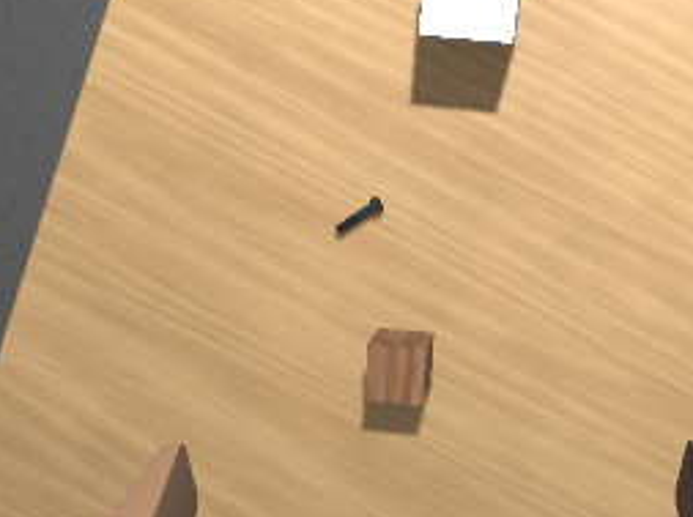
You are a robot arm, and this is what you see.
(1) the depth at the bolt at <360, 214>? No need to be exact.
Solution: Looks like 0.41 m.
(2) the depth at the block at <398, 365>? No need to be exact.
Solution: Looks like 0.39 m.
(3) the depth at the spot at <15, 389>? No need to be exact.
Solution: Looks like 0.48 m.
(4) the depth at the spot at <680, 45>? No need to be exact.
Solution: Looks like 0.36 m.
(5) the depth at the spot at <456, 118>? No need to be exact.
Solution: Looks like 0.39 m.
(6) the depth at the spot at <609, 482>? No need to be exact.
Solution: Looks like 0.41 m.
